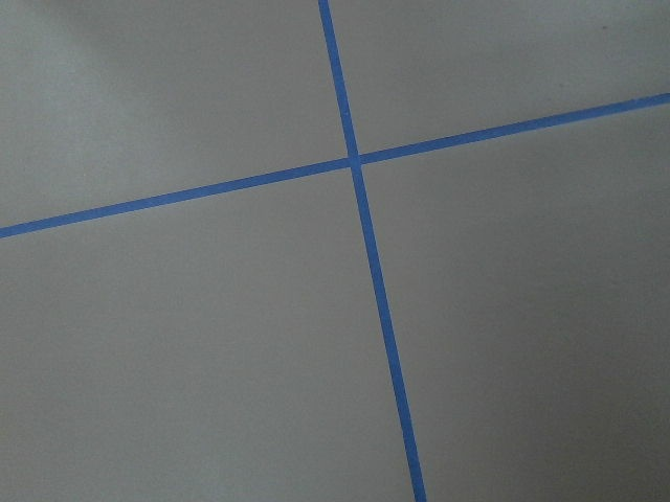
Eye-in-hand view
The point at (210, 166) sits 47.6 cm from the camera.
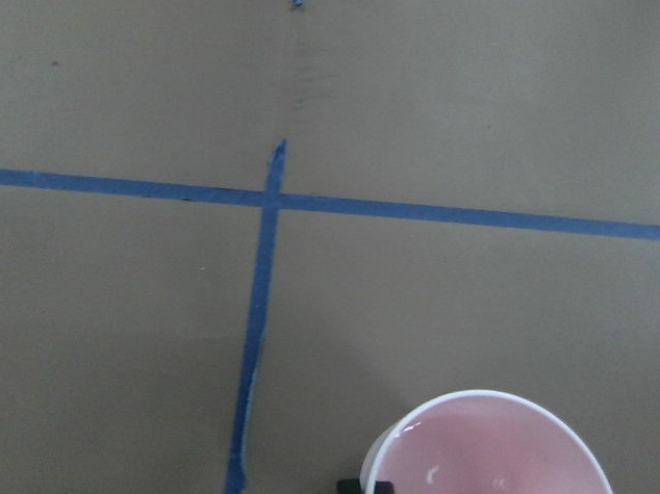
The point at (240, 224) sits 28.0 cm from the camera.
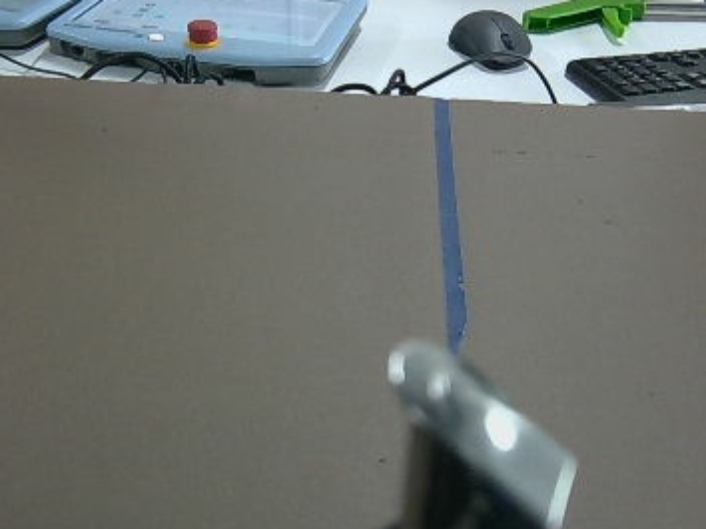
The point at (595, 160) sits 57.3 cm from the camera.
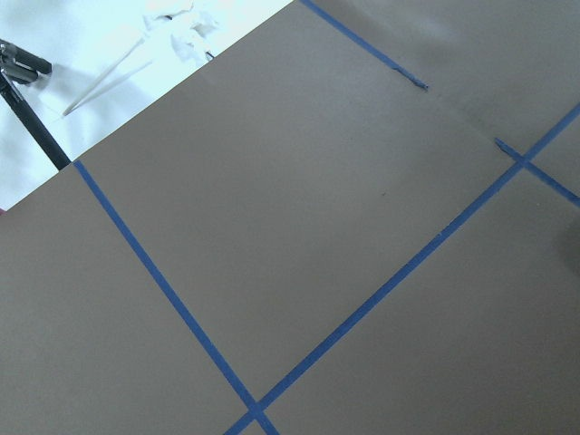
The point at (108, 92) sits 74.4 cm from the camera.
